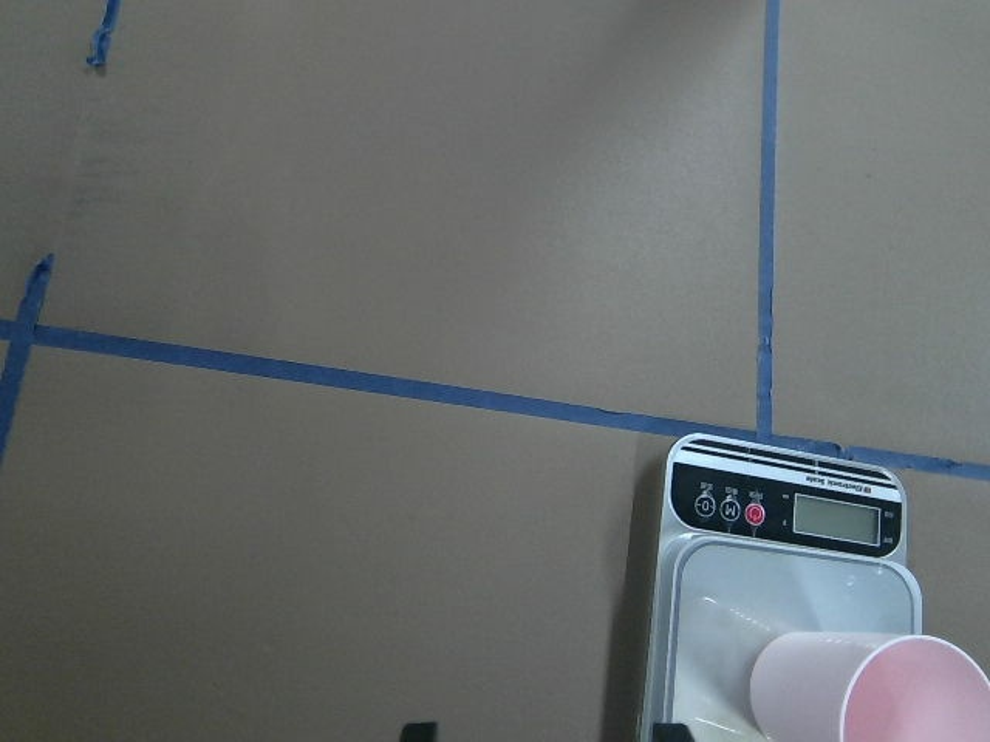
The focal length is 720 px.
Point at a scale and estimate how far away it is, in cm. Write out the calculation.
Pixel: (781, 540)
Opposite edges: (654, 586), (920, 613)
Span in the image = sqrt((920 - 654)^2 + (613 - 586)^2) = 267 px
Actual span: about 14.7 cm
Distance from the camera = focal length * actual span / span in the image = 720 * 14.7 / 267 = 39.6 cm
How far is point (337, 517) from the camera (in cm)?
36.8
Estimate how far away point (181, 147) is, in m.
0.387
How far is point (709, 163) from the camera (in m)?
0.452
